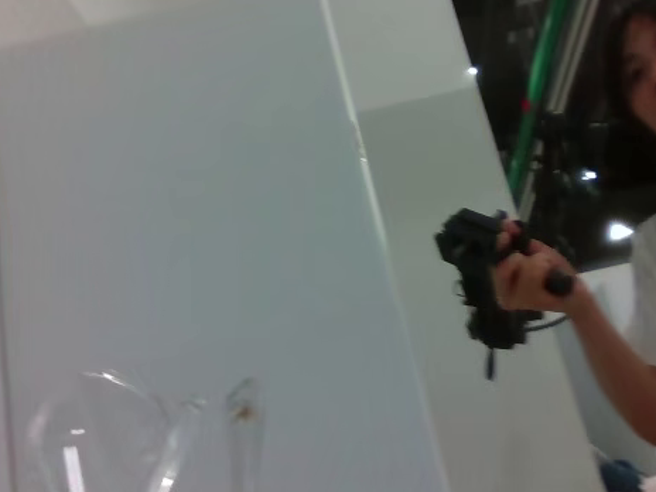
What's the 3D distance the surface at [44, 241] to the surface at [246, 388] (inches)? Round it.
About 10 inches.
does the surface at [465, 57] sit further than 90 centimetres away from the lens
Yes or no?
Yes.
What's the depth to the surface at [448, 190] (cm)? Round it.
About 202 centimetres.
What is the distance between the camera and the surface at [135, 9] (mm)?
About 1970 millimetres.
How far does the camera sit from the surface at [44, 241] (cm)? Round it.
About 90 centimetres.
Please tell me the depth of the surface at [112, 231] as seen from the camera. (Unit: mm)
About 890 millimetres.
